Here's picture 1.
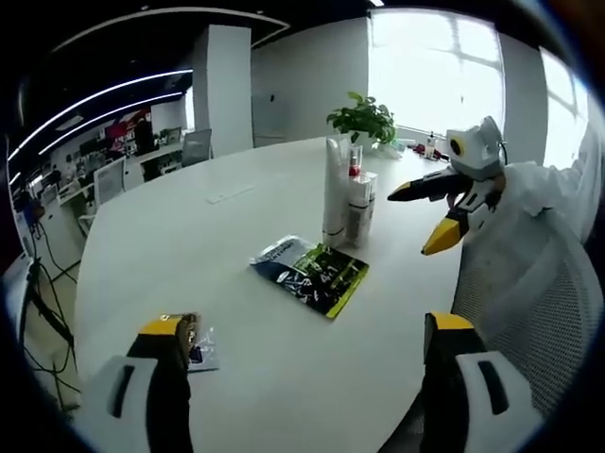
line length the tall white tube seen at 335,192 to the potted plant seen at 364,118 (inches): 33.7
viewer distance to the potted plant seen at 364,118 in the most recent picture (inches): 35.7
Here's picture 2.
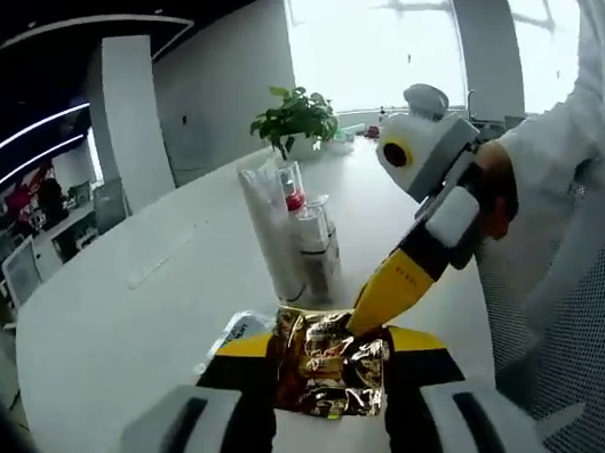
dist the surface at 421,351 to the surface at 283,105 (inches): 42.0
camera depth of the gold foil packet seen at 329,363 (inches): 4.1
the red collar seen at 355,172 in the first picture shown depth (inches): 11.9
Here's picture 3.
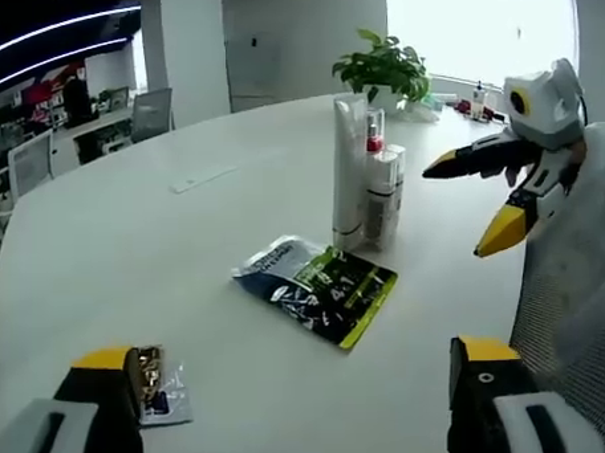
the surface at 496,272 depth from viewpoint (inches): 11.3
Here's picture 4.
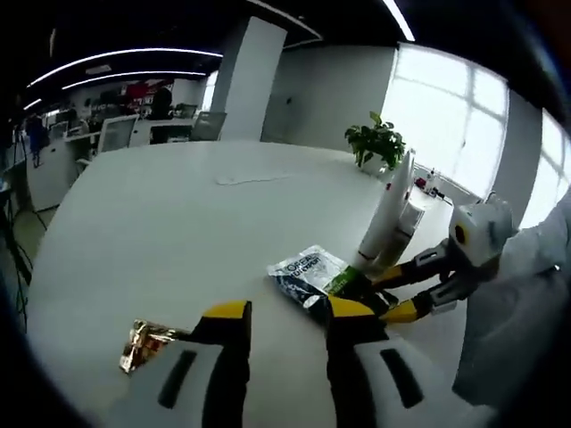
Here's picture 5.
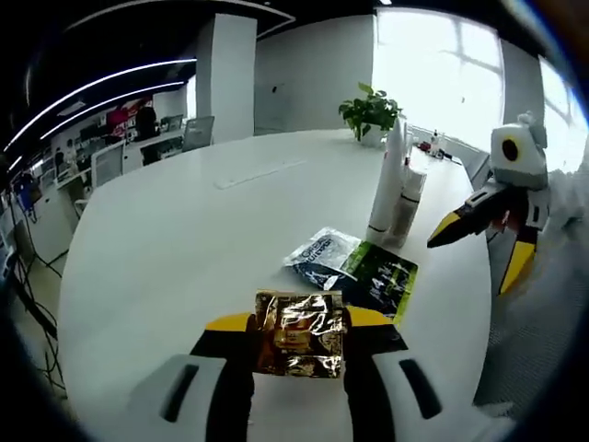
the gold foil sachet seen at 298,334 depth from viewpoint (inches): 4.1
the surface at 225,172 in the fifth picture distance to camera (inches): 20.6
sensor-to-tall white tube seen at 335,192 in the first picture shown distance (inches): 11.0
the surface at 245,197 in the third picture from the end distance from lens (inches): 18.7
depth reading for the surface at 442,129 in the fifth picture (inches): 64.2
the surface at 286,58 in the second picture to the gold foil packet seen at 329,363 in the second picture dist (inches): 107.4
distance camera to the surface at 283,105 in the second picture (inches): 37.9
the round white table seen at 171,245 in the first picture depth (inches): 13.4
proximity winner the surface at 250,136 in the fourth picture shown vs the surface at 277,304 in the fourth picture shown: surface at 277,304 in the fourth picture shown
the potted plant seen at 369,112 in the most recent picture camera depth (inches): 33.0
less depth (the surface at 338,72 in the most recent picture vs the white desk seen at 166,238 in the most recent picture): white desk seen at 166,238 in the most recent picture
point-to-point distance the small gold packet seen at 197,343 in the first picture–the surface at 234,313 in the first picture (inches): 2.6
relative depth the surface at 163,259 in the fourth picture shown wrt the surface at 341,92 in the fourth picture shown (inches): -83.3
